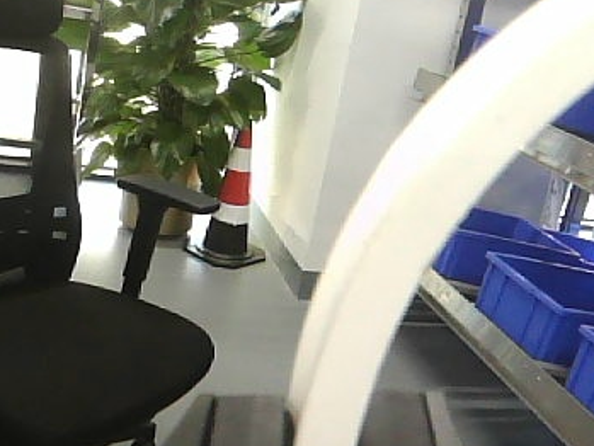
Question: quick q: the point at x=353, y=45 under 20 feet from the cam?
[A] Yes
[B] No
Answer: A

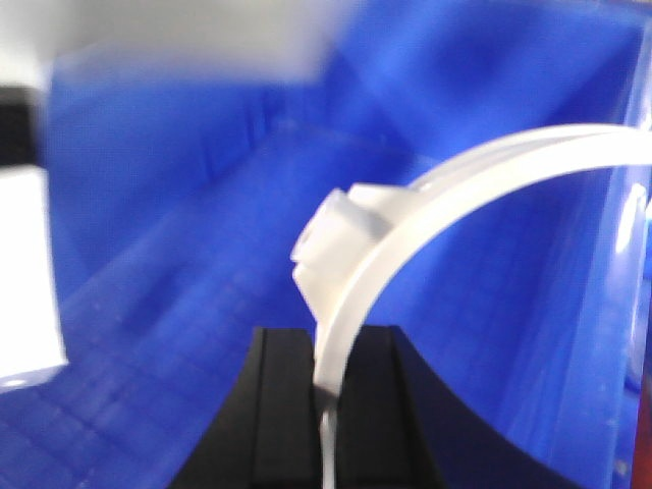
Question: quick q: the point at x=457, y=163 under 0.29 feet from the cam?
[A] Yes
[B] No
Answer: B

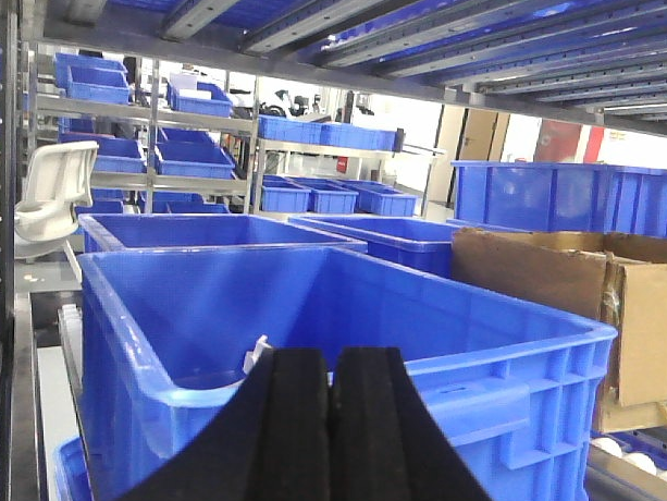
Question: quick q: the point at x=66, y=15 under 1.2 feet from the cam?
[A] No
[B] Yes
Answer: A

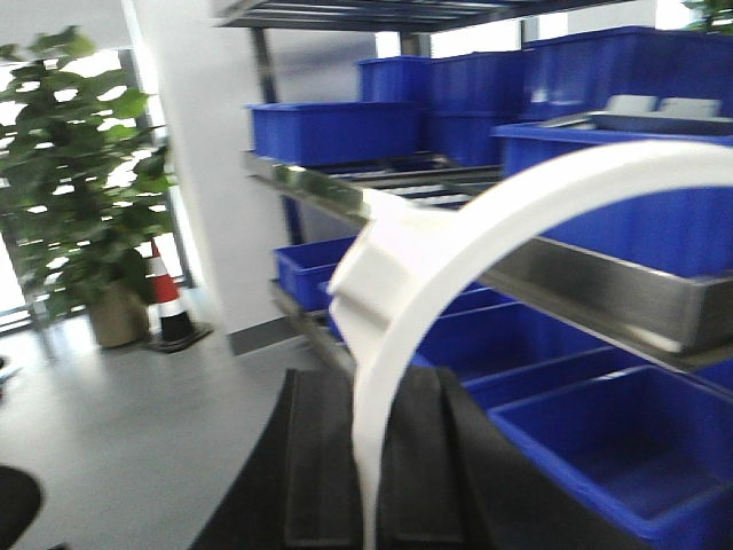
Question: quick q: the point at x=467, y=123 under 10 feet from the cam?
[A] No
[B] Yes
Answer: B

